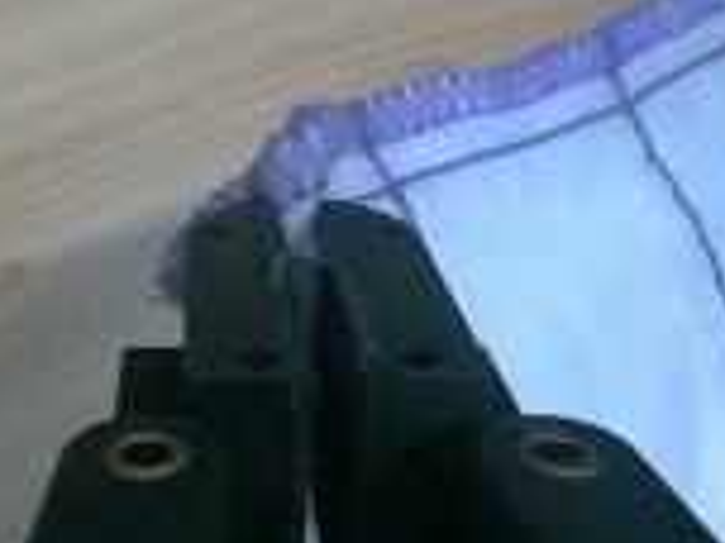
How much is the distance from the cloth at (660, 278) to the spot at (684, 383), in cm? 1.5 centimeters
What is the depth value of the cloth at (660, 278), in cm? 14.0 centimeters
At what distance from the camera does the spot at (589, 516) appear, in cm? 6.8 centimeters
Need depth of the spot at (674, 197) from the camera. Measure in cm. 14.1 centimeters
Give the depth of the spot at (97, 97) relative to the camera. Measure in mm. 188 millimeters
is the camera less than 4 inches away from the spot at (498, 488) yes
